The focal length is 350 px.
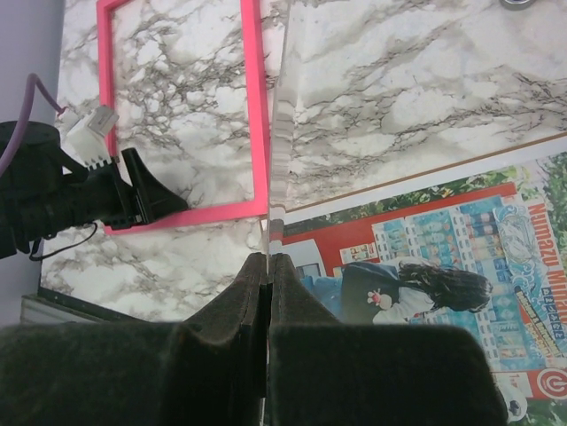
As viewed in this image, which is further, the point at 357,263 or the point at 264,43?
the point at 264,43

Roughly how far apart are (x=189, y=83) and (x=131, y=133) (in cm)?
14.6

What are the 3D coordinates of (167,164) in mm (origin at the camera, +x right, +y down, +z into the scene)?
(-191, -81, 562)

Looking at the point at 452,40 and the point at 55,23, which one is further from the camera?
the point at 55,23

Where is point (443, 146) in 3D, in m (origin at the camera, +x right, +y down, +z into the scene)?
(0.171, -0.074, 0.375)

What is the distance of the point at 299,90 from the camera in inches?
18.01

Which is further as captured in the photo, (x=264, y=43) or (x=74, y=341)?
(x=264, y=43)

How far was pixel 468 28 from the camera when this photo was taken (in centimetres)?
36.8

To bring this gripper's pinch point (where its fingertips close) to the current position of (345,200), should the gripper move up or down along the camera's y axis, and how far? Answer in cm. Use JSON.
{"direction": "up", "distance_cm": 3.7}

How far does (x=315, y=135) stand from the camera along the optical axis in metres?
0.445

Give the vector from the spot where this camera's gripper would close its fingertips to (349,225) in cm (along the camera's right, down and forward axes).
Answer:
(8.2, -0.7, 26.6)

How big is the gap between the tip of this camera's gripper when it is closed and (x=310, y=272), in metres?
0.293

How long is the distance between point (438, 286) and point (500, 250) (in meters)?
0.069

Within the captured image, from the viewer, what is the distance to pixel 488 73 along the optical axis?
1.173 feet

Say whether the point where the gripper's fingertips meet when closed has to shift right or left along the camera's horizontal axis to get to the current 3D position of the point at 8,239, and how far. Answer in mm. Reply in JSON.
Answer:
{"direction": "left", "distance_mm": 269}

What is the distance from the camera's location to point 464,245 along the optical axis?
0.357 metres

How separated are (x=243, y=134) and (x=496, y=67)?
1.032 feet

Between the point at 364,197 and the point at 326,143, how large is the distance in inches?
3.38

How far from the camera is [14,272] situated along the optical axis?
726 mm

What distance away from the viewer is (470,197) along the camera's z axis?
357 millimetres

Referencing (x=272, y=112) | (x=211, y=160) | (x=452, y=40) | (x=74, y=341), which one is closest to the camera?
(x=74, y=341)

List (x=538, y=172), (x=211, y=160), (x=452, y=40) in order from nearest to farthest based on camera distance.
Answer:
(x=538, y=172)
(x=452, y=40)
(x=211, y=160)

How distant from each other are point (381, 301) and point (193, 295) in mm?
284

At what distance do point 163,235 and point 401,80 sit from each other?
414 millimetres

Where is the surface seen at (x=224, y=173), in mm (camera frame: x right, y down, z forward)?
(-90, -60, 509)

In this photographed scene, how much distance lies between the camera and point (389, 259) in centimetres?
39.1

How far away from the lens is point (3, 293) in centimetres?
71.4
